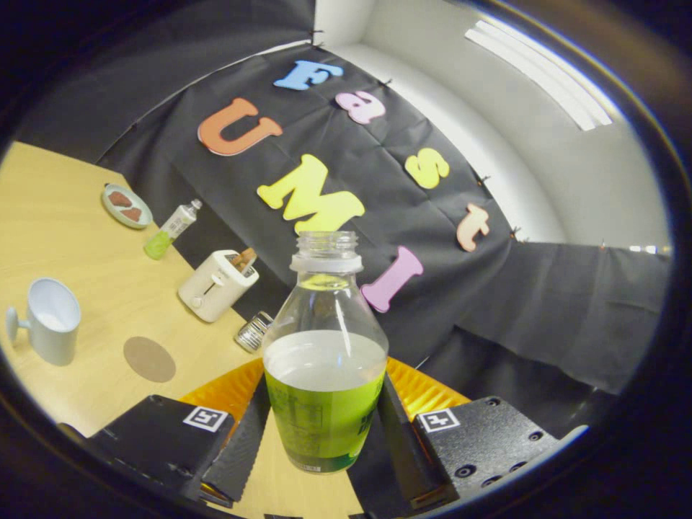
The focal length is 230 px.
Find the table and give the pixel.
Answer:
(62, 223)

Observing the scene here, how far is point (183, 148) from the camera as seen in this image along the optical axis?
640mm

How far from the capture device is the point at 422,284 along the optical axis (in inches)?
37.95

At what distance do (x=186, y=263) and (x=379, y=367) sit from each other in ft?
2.730

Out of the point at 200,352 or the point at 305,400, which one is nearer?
the point at 305,400

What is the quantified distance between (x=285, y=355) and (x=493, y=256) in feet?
4.088

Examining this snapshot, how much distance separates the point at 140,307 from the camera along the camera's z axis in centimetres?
31.6

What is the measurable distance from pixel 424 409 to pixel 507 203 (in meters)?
1.440

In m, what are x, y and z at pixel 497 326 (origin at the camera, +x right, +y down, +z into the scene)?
(0.648, 0.315, 0.791)

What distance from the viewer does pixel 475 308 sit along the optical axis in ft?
3.138

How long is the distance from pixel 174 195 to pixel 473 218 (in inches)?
52.38

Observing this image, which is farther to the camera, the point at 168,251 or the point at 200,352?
the point at 168,251

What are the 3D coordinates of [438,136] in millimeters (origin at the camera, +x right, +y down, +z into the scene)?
(492, -726, 967)

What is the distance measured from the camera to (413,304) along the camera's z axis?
3.199 ft

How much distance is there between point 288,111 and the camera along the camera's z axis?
770 mm

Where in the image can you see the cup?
[53, 321]

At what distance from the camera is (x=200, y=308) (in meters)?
0.467

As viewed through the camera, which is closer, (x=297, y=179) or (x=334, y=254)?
(x=334, y=254)

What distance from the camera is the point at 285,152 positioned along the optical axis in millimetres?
789
